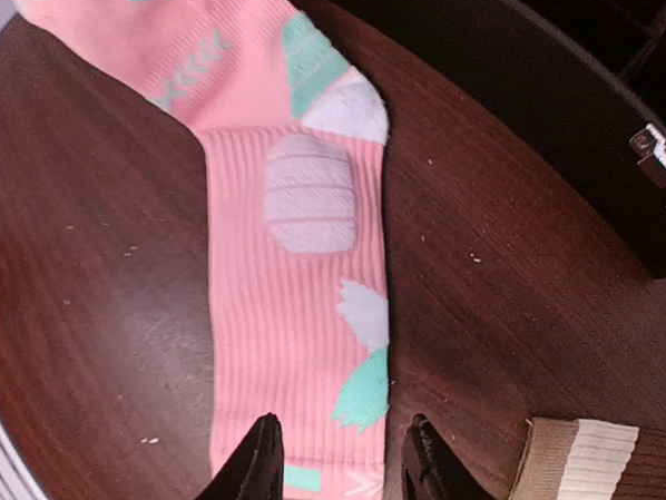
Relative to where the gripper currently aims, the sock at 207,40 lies 6.4 cm left and 10.7 cm up.
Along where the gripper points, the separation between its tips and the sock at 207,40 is 12.1 cm.
